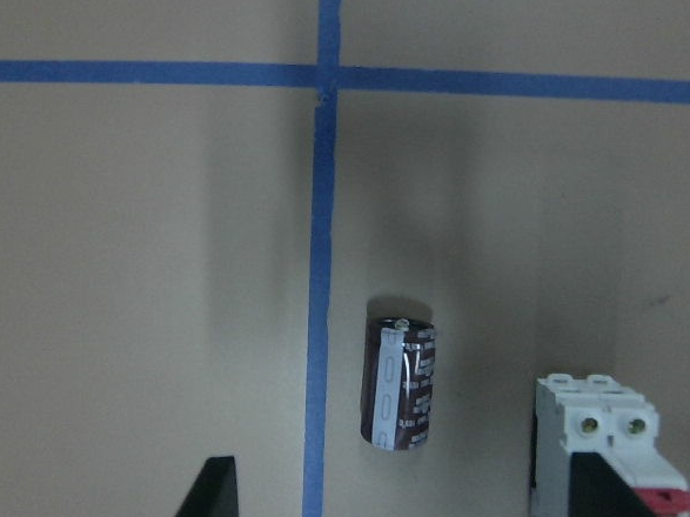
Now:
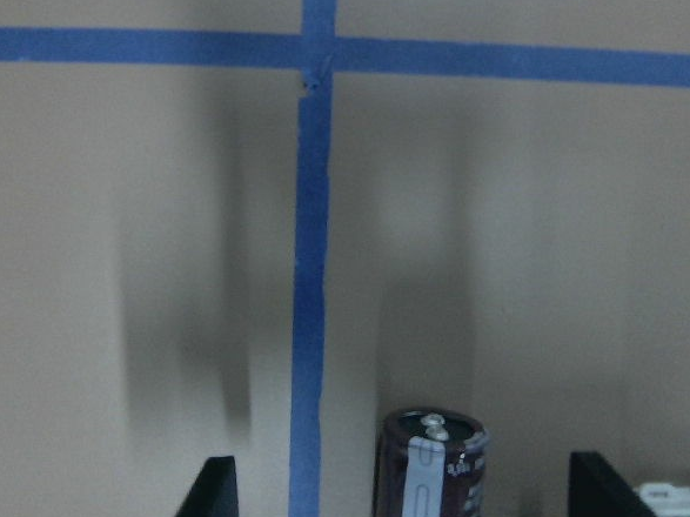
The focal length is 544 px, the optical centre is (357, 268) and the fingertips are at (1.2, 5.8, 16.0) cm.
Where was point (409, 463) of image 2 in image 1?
[381, 343]
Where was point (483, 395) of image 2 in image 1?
[439, 311]
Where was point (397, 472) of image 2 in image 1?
[375, 351]
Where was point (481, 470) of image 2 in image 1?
[430, 352]
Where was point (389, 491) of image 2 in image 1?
[371, 366]
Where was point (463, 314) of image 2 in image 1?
[426, 255]
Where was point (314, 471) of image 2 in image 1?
[324, 360]
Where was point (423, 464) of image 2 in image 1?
[390, 343]
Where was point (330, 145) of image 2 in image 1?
[336, 138]
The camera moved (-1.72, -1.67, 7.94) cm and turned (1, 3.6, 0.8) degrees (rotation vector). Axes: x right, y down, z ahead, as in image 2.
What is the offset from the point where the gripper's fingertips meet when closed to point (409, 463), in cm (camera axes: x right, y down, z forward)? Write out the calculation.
Match in image 1: (381, 343)
Lens distortion: small
With the camera's turn undone = (381, 343) rotated by (-1, -3.6, -0.8) degrees = (348, 353)
Parallax in y = 353 - 463 = -110 px
Pixels from centre = 353 - 268 = 85 px
Depth = (focal length × move down - pixels from centre × move ahead) / parallax = (544 × (-1.67) - 85 × 7.94) / (-110) = (-908.48 - 674.9) / (-110) = -1583.38 / (-110) = 14.4 cm
Right of the camera = (x - centre x) × depth / focal length = (409 - 357) × 14.4 / 544 = 1.4 cm
Down from the camera = (y - centre y) × depth / focal length = (463 - 268) × 14.4 / 544 = 5.2 cm
Offset = (right, down, depth) - fingertips = (1.4, 5.2, 14.4) - (1.2, 5.8, 16.0) = (0.2, -0.6, -1.6) cm
If I closed now, would that point be between the fingertips? yes
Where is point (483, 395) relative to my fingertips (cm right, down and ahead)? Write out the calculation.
Match in image 1: (439, 311)
Lens distortion: small
With the camera's turn undone = (439, 311) rotated by (-1, -3.6, -0.8) degrees = (405, 319)
Parallax in x = 405 - 483 = -78 px
Pixels from centre = 405 - 357 = 48 px
Depth = (focal length × move right - pixels from centre × move ahead) / parallax = (544 × (-1.72) - 48 × 7.94) / (-78) = (-935.68 - 381.12) / (-78) = -1316.8 / (-78) = 16.9 cm
Right of the camera = (x - centre x) × depth / focal length = (483 - 357) × 16.9 / 544 = 3.9 cm
Down from the camera = (y - centre y) × depth / focal length = (395 - 268) × 16.9 / 544 = 3.9 cm
Offset = (right, down, depth) - fingertips = (3.9, 3.9, 16.9) - (1.2, 5.8, 16.0) = (2.7, -1.9, 0.9) cm
If I closed now, would that point be between the fingertips? maybe
